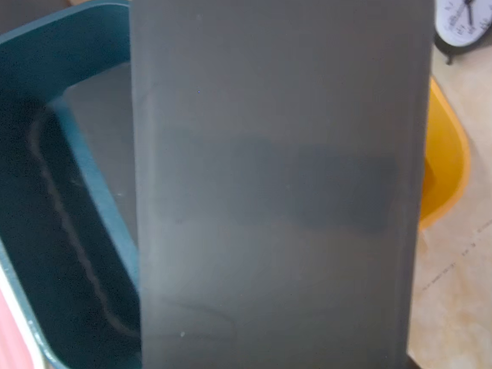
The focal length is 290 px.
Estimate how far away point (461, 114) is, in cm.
31.0
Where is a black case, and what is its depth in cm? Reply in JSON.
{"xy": [281, 60], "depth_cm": 6.4}
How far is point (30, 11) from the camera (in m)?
0.26
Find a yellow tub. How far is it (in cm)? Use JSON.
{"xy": [446, 151], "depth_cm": 24.4}
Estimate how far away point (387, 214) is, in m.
0.07
